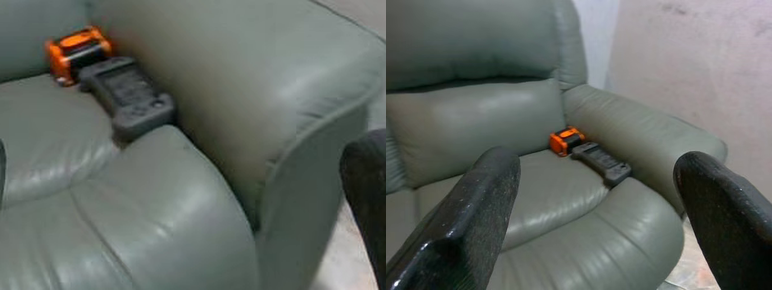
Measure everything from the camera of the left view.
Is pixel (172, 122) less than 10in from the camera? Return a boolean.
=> False
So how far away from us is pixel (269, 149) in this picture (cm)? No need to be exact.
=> 62
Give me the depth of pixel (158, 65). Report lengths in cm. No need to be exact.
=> 80
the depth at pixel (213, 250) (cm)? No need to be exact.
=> 62
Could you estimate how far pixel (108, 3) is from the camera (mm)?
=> 930
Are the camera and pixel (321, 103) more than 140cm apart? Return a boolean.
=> False
